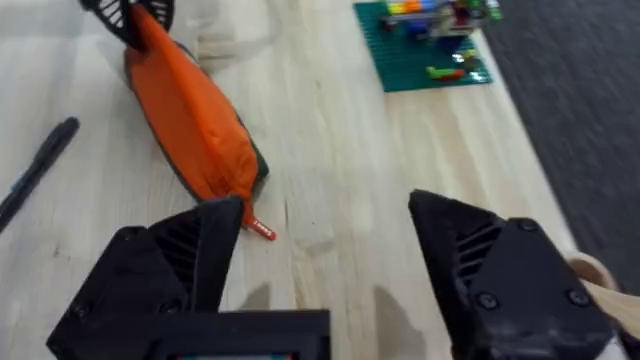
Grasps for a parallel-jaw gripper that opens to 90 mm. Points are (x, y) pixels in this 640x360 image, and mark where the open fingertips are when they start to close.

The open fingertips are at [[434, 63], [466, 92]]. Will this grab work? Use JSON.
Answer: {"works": false, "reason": "blocked"}

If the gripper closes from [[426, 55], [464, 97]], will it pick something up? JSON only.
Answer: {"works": false, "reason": "blocked"}

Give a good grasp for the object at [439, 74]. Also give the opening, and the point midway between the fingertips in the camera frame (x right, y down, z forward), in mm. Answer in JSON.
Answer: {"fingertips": [[417, 77], [472, 75]], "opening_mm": 80, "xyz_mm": [163, -132, 492]}

